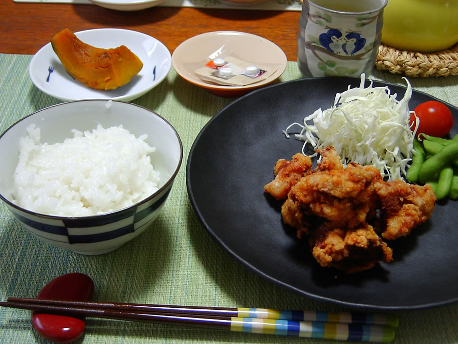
**Checking: how far is the shredded cabbage at pixel (364, 129) from the small orange dish at pixel (238, 47), in inches?**
around 6.0 inches

**What's the span of the wooden chopstick at pixel (233, 312) along its longest direction, in inches?**
around 8.6 inches

**Whats the length of the white ceramic dish in background at pixel (105, 41)
Report lengths in inches.**
around 4.6 inches

**Actual length of the small orange dish at pixel (238, 47), please. Report lengths in inches.**
around 3.9 inches

